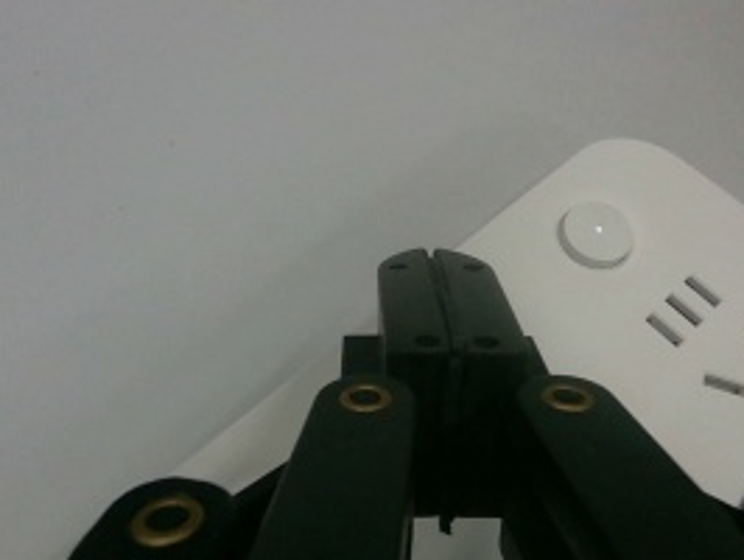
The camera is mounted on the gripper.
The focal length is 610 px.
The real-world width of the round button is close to 15 mm.
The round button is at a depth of 122 mm.
